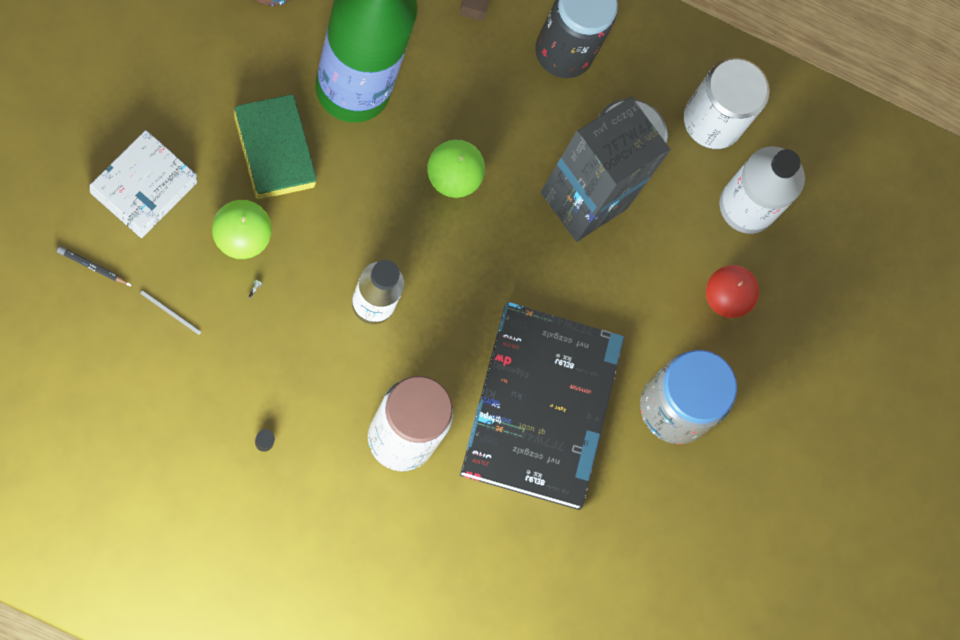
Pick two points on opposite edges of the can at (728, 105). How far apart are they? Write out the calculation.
Physical size ≈ 7.3 cm
Edges: (700, 84), (751, 122)
Size in the image = √((751 - 700)² + (122 - 84)²) = 64 px
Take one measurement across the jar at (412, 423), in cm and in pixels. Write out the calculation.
Physical size ≈ 7.2 cm
Edges: (380, 407), (441, 439)
Size in the image = √((441 - 380)² + (439 - 407)²) = 69 px
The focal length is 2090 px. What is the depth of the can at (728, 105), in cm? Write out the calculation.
Distance = focal length · physical size / size in the image = 2090 · 7.3 / 64 = 238.4 cm
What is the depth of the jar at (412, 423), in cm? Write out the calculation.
Distance = focal length · physical size / size in the image = 2090 · 7.2 / 69 = 218.1 cm
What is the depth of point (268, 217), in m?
2.315
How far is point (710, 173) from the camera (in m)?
2.460
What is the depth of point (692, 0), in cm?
339.3
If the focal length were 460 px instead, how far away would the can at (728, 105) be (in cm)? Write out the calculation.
Distance = focal length · physical size / size in the image = 460 · 7.3 / 64 = 52.5 cm
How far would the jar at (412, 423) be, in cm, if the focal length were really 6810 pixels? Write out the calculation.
Distance = focal length · physical size / size in the image = 6810 · 7.2 / 69 = 710.6 cm
